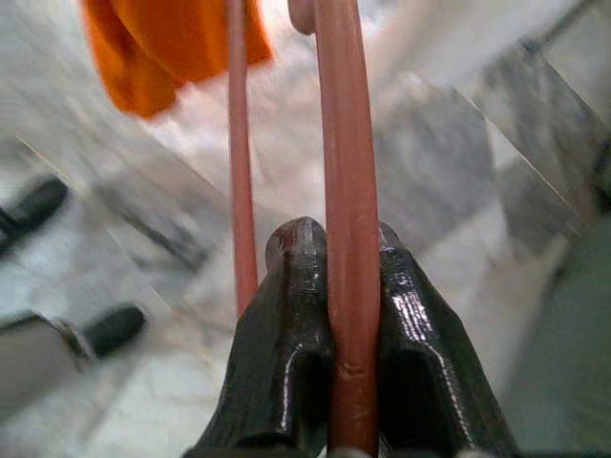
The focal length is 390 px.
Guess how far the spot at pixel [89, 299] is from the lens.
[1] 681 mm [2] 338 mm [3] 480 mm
1
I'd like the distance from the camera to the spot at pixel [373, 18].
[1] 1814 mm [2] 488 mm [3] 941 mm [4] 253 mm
3
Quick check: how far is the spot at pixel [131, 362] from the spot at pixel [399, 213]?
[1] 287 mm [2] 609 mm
2
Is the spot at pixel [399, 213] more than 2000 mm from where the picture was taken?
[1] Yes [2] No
2
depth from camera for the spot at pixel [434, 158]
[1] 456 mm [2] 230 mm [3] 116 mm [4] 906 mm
4
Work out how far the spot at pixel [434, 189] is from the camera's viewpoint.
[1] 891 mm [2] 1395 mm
1
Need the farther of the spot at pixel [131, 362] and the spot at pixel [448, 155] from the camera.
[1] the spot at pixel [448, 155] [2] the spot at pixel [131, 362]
1
